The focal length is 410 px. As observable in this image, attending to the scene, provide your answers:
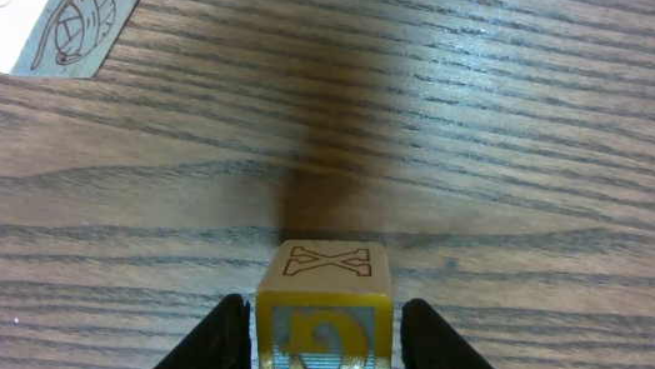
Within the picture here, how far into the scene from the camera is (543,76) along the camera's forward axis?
0.336 ft

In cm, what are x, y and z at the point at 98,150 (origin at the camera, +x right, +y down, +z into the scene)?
(-6.5, -1.0, 11.5)

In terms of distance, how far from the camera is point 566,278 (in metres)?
0.11

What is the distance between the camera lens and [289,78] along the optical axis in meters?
0.11

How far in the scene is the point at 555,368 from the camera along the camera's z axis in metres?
0.12

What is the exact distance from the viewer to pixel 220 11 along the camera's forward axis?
0.10m

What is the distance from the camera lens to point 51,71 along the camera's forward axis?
9.3 cm

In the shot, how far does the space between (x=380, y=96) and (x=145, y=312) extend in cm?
9.5

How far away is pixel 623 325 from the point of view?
11.6 cm

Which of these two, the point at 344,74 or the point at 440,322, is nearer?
the point at 440,322

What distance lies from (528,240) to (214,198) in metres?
0.09

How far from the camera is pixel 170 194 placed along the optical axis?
0.12 m

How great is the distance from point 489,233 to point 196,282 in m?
0.09

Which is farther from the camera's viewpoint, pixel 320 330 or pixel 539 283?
pixel 539 283

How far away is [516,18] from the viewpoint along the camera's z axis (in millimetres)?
100

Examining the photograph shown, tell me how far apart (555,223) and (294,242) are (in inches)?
2.85

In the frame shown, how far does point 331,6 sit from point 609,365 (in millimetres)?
130

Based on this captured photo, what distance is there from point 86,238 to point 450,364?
4.23 inches

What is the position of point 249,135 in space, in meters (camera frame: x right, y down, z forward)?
(-0.021, -0.013, 0.111)

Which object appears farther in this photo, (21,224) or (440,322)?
(21,224)

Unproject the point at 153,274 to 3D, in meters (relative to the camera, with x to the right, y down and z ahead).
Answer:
(-0.052, 0.027, 0.122)
